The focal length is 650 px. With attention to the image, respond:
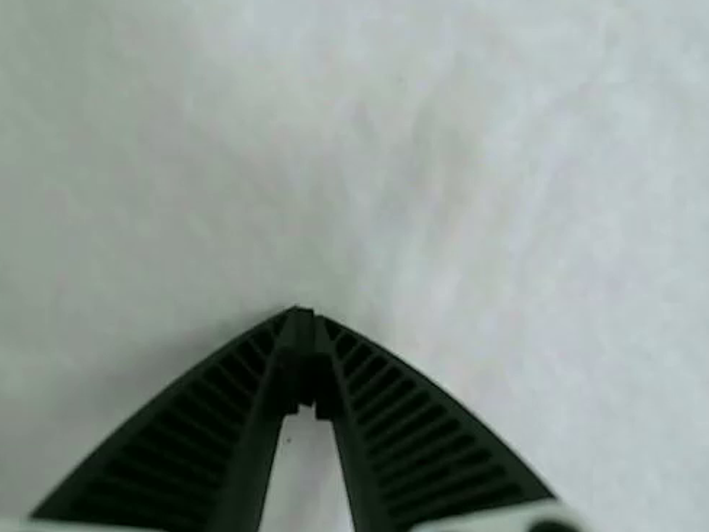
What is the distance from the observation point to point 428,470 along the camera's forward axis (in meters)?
0.088

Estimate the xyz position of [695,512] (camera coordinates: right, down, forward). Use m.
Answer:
(0.074, 0.053, 0.146)

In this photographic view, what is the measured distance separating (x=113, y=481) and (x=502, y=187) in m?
0.093

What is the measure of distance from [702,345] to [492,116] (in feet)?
0.218

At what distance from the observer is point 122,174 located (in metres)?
0.134

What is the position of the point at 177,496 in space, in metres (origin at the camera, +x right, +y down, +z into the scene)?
(-0.023, 0.030, 0.085)

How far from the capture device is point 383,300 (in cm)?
13.8

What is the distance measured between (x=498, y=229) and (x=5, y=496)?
11.8 centimetres

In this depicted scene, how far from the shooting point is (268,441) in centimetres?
10.8

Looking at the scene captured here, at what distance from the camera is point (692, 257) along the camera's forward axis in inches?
5.56

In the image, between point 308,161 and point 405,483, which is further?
point 308,161

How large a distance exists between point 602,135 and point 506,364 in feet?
0.176

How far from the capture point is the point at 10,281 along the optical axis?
137 mm

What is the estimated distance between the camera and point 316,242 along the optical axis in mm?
136

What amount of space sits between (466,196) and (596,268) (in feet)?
0.106

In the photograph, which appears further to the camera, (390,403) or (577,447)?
(577,447)

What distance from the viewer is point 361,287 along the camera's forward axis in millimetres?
137

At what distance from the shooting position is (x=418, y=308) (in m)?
0.138

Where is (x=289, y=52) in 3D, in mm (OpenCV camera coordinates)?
(-13, -43, 131)

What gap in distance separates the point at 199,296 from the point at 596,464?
92 mm

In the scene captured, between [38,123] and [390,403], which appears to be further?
[38,123]
